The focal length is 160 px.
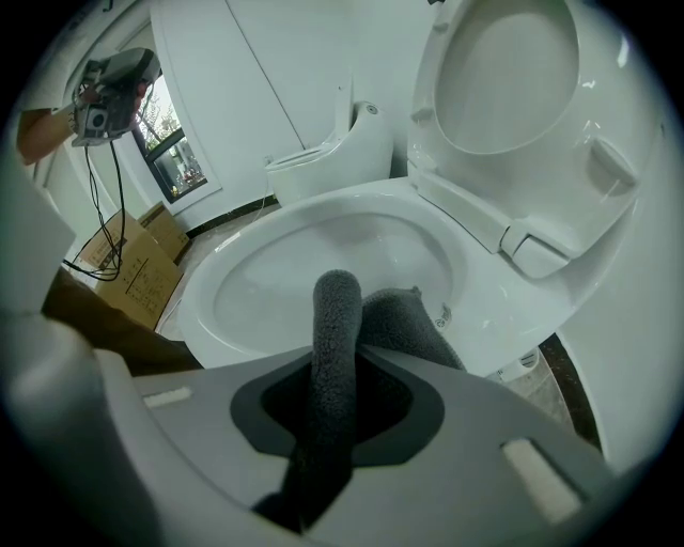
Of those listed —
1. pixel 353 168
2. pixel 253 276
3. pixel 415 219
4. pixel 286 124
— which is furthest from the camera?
pixel 286 124

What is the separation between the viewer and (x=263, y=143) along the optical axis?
3.515 feet

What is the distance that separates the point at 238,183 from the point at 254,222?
1410 millimetres

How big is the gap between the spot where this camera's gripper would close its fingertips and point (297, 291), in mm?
249

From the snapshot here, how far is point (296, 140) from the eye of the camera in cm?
111.2

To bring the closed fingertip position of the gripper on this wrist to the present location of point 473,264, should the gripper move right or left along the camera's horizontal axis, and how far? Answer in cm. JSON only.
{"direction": "right", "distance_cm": 15.4}

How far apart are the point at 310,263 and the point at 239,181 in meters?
1.461

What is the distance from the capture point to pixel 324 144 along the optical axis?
32.83 inches

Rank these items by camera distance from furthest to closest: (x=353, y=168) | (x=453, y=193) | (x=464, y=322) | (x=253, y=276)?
(x=353, y=168) → (x=253, y=276) → (x=453, y=193) → (x=464, y=322)

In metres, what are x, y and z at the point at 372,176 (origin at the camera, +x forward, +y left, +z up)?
(0.700, -0.135, 0.436)

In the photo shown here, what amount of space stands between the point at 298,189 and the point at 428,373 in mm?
798

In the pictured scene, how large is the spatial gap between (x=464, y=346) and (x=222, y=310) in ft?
1.067

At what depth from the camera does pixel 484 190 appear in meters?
0.153

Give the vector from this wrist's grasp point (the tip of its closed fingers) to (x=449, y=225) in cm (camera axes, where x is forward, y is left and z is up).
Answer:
(9.5, -15.6, 11.4)

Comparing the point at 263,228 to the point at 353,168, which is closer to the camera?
the point at 263,228

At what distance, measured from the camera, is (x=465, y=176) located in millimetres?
174

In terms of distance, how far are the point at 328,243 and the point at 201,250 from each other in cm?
145.4

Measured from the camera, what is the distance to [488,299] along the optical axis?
0.125m

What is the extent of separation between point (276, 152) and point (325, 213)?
1.321 meters

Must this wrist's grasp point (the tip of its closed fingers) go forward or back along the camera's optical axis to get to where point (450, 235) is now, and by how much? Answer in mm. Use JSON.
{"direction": "forward", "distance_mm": 92}

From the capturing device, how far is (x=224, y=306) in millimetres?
237

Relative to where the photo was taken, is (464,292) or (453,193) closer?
(464,292)

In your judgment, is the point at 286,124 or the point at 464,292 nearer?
the point at 464,292

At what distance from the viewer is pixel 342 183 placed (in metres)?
0.690

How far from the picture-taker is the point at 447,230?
0.672 feet

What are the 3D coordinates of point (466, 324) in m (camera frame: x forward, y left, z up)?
(0.121, -0.110, -0.050)

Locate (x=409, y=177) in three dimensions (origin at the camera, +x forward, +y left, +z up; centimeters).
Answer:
(29.2, -13.4, 18.6)
